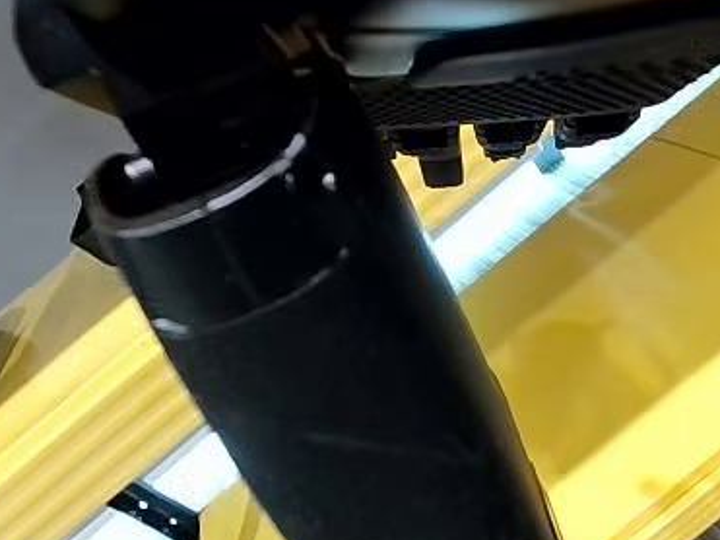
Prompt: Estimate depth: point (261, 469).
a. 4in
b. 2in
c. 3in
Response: c

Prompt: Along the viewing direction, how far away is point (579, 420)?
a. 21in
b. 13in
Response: a

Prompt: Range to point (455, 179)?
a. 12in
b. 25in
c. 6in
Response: c

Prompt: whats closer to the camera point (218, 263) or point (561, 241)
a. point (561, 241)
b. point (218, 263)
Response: b

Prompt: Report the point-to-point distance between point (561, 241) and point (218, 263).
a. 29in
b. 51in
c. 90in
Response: a

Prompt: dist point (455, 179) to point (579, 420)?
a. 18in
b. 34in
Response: a

